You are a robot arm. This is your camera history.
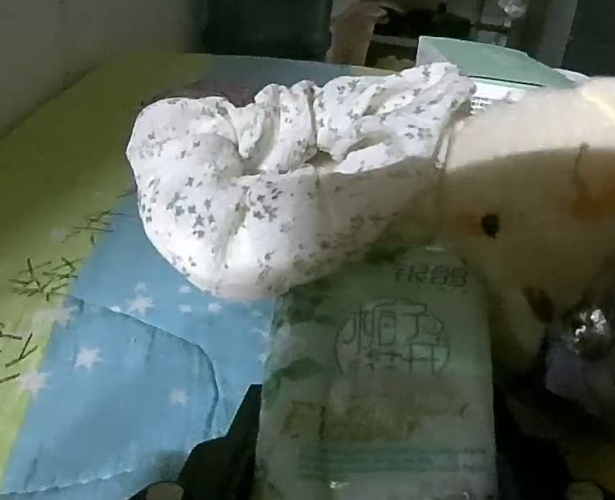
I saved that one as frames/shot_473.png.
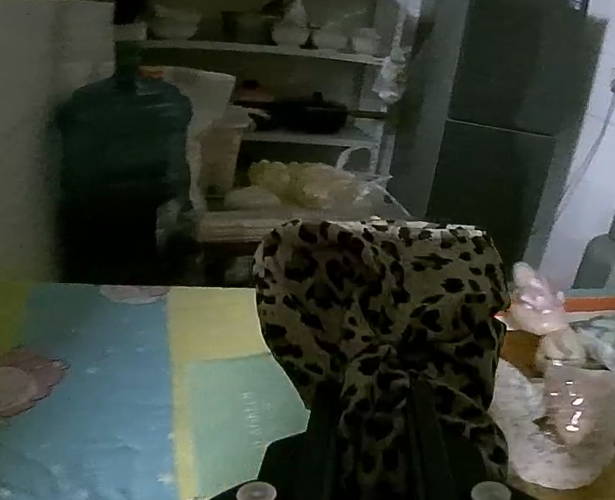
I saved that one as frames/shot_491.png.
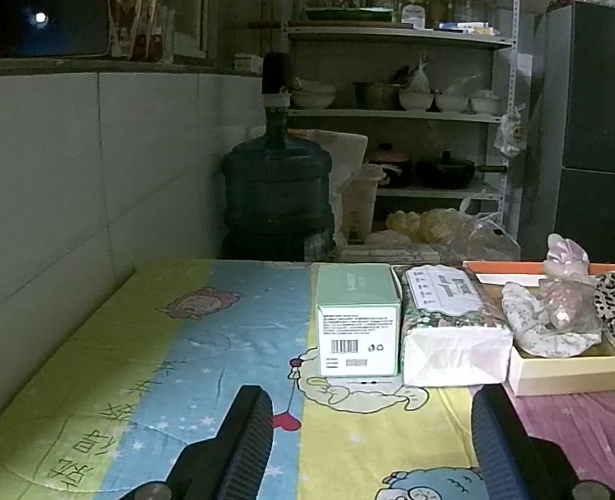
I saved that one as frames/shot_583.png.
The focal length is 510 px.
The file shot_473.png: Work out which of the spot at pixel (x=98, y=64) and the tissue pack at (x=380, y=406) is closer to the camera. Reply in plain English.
The tissue pack at (x=380, y=406) is in front.

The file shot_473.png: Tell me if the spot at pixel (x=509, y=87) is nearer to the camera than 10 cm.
No

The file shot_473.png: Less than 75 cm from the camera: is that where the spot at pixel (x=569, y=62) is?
No

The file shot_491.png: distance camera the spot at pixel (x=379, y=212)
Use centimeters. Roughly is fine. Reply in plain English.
113 cm, roughly.

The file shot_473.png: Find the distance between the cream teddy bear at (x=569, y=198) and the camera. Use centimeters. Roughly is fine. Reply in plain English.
Estimated at 10 cm.

